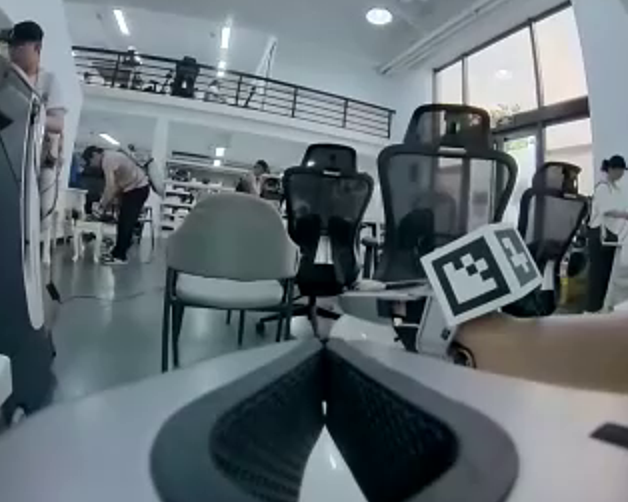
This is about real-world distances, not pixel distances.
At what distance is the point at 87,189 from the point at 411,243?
3.844 metres

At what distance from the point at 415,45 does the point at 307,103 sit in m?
2.445

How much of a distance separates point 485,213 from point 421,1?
5.496m

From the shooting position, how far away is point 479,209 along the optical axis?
3.344ft

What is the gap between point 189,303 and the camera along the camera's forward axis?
1.060 metres

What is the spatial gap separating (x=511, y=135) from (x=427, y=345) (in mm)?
5395

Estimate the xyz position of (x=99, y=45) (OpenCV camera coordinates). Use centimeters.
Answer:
(-428.7, -384.0, 427.0)

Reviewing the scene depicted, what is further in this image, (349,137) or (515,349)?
(349,137)

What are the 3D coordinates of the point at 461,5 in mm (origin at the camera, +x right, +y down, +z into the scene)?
(2494, -3980, 3659)

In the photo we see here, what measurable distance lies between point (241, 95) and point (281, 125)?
3.398 feet

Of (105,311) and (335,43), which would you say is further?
(335,43)

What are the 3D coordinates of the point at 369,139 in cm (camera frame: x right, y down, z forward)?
(115.4, -230.3, 588.5)

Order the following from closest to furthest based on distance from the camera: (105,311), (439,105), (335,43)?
1. (439,105)
2. (105,311)
3. (335,43)

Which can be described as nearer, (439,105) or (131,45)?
(439,105)

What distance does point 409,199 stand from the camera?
1098mm

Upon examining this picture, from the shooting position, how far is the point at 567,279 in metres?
2.733

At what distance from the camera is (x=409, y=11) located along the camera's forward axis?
4.389 metres

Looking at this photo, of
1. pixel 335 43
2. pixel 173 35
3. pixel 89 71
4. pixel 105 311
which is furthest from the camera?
pixel 335 43

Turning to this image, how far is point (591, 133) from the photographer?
277.4 centimetres

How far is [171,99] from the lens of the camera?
180.22 inches

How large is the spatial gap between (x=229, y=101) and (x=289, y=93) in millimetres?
1221

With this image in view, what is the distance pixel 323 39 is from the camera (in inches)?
207.06

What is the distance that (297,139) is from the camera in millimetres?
5586
